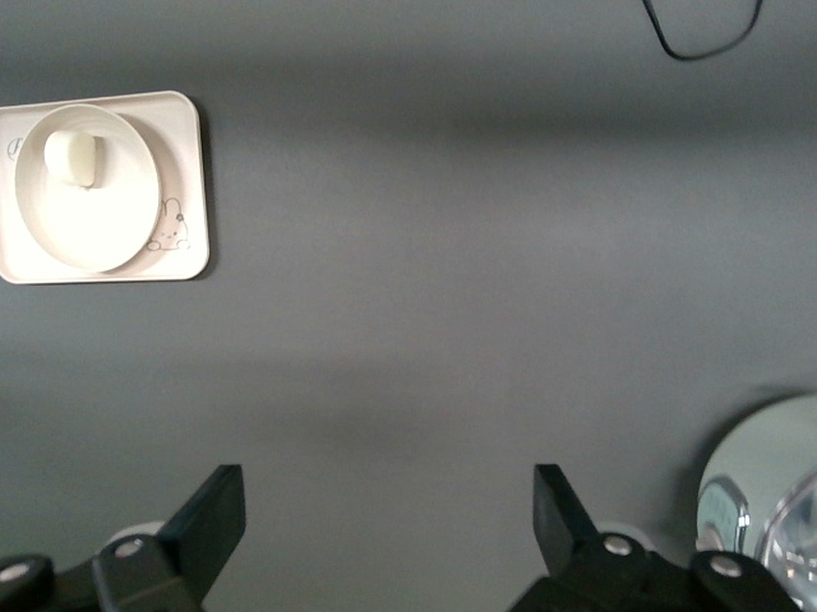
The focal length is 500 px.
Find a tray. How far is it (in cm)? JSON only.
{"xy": [189, 191], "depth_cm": 59.1}
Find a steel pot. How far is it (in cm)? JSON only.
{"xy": [794, 542], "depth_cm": 48.3}
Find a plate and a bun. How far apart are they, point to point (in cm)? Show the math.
Plate: at (77, 223), depth ≈ 61.8 cm
Bun: at (72, 156), depth ≈ 57.1 cm
Gap across the image ≈ 7.6 cm
Depth gap = 61.8 - 57.1 = 4.7 cm
Straight-line distance = √(gap across the image² + depth gap²) = √(7.6² + 4.7²) = 8.9 cm
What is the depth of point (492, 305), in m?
0.550
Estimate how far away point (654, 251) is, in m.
0.514
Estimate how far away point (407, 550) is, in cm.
60.6
